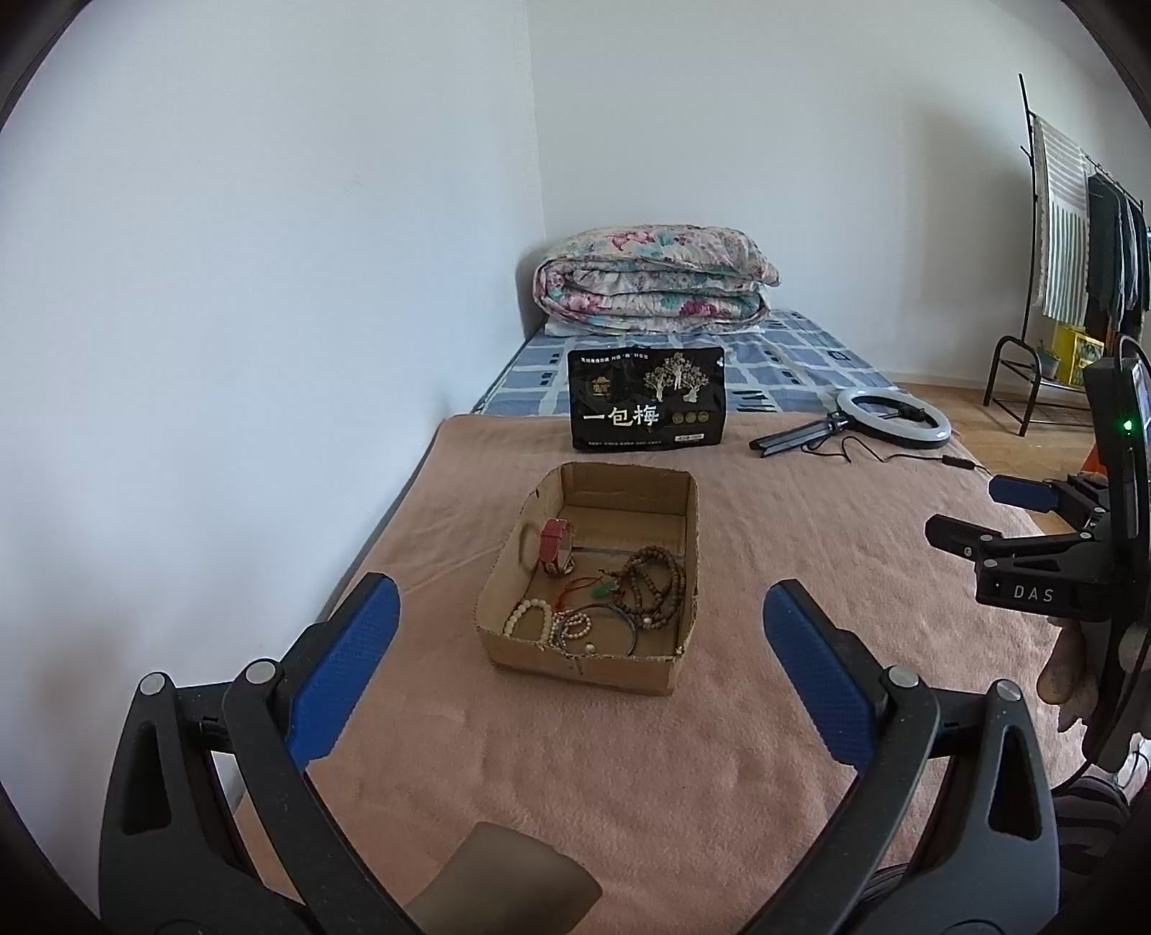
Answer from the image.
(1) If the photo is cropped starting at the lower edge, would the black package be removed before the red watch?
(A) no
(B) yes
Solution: (A) no
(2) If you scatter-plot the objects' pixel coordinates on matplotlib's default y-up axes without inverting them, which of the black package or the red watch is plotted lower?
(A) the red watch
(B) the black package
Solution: (B) the black package
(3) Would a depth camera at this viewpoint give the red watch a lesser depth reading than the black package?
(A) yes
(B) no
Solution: (A) yes
